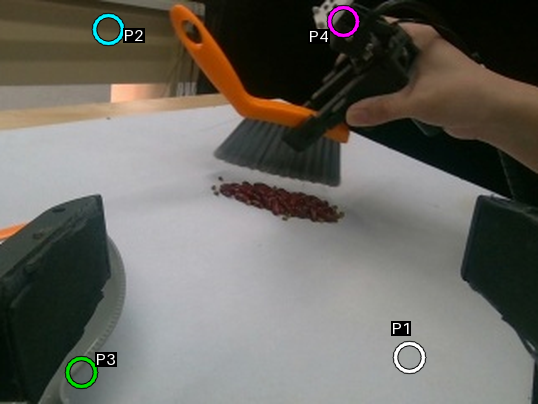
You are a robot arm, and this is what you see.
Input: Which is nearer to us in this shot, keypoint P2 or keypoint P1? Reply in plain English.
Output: Keypoint P1 is nearer.
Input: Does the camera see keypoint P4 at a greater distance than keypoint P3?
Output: yes
